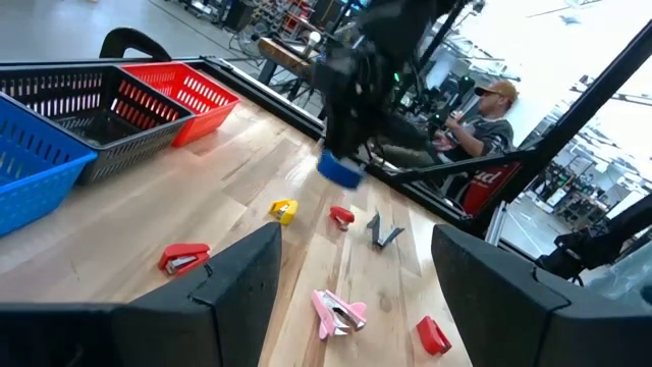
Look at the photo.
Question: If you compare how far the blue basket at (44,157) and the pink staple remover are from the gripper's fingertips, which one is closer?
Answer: pink staple remover

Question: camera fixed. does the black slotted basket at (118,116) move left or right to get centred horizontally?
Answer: right

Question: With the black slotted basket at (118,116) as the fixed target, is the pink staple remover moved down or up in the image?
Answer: up

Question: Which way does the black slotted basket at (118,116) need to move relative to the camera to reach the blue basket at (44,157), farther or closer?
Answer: closer

